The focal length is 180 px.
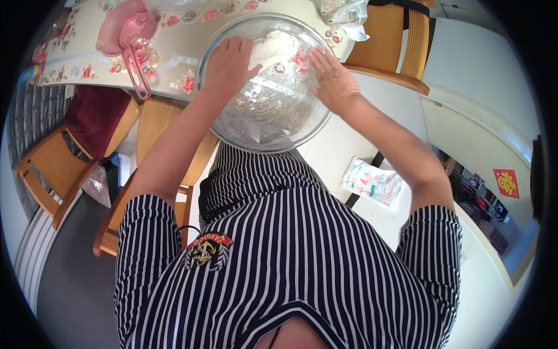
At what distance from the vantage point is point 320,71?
12.81 inches

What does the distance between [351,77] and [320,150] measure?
1.466 metres

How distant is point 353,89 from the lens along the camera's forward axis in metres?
0.277

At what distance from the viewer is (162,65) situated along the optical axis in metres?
0.308

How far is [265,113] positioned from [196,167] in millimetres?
508

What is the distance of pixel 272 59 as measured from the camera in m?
0.335

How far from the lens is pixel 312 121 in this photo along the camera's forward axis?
1.359ft

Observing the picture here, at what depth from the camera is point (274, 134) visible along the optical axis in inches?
17.07

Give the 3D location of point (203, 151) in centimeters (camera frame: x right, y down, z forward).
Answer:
(-31.5, -13.2, 77.8)

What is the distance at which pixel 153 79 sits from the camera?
0.318 metres

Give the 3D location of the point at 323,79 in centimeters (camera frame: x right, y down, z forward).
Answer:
(10.9, -21.2, 32.2)

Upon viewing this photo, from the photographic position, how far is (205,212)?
0.341 m

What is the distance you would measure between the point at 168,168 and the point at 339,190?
168.8cm

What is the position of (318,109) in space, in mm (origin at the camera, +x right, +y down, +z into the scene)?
(115, -175, 409)

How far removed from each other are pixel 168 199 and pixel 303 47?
0.419m

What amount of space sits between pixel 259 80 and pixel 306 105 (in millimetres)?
137

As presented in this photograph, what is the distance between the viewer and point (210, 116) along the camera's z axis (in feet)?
0.913
